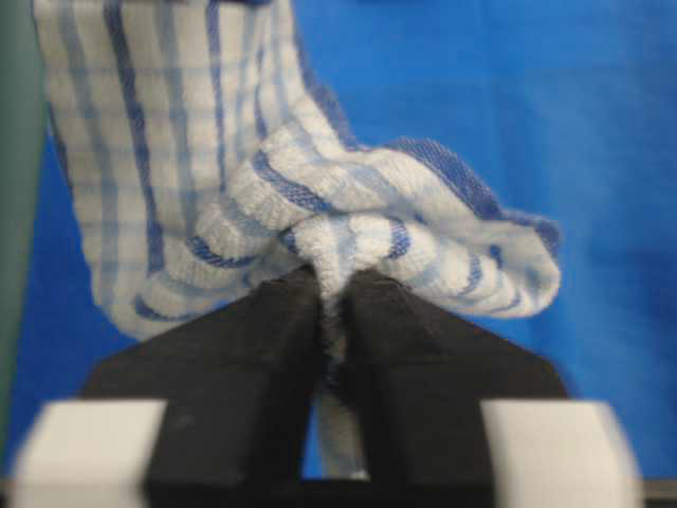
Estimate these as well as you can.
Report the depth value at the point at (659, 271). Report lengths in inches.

22

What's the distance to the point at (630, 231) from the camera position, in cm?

56

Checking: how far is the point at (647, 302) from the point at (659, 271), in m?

0.03

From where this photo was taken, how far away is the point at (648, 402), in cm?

9

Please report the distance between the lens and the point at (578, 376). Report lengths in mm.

90

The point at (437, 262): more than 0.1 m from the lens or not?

yes

